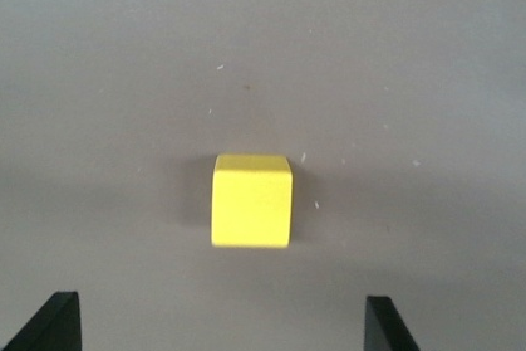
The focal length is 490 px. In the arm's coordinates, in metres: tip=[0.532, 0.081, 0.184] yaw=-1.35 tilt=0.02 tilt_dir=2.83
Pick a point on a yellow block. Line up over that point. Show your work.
Yellow block: pixel (251, 185)
Going straight down, the gripper lands at: (242, 195)
Offset right in the image: about 0.005 m
Offset up in the image: about 0.006 m
Image right, in the arm's axes = (cos(yaw), sin(yaw)) = (cos(-1.35), sin(-1.35)) = (0.219, -0.976)
Image up, in the arm's axes = (-sin(yaw), cos(yaw)) = (0.976, 0.219)
Move = offset right * image right + offset up * image up = 0.005 * (0.219, -0.976) + 0.006 * (0.976, 0.219) = (0.007, -0.004) m
New position = tip + move = (0.532, 0.081) + (0.007, -0.004) = (0.539, 0.077) m
Length of the move = sqrt(0.007^2 + (-0.004)^2) = 0.008 m
Lined up before the move (within 0.02 m)? 0.008 < 0.02, so yes
